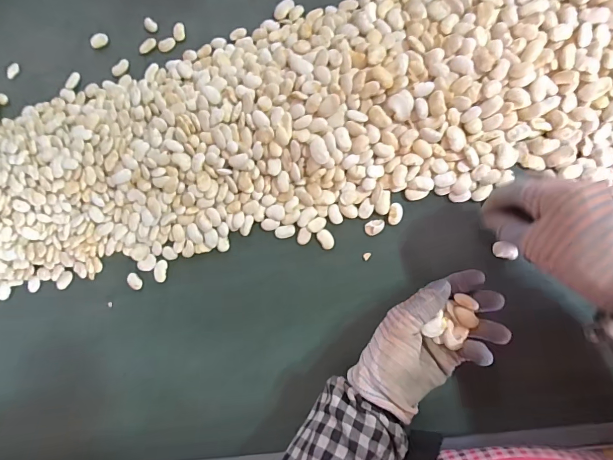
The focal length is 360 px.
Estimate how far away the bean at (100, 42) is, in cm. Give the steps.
Edges: (89, 40), (109, 40)
Actual span ≈ 2.7 cm
Apparent span = 109 - 89 = 20 px
Depth = focal length × actual span / apparent span = 360 × 2.7 / 20 = 48.6 cm
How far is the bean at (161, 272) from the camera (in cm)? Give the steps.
Edges: (161, 259), (158, 283)
Actual span ≈ 3.0 cm
Apparent span = √((161 - 158)² + (283 - 259)²) = 24 px
Depth = focal length × actual span / apparent span = 360 × 3.0 / 24 = 45.0 cm
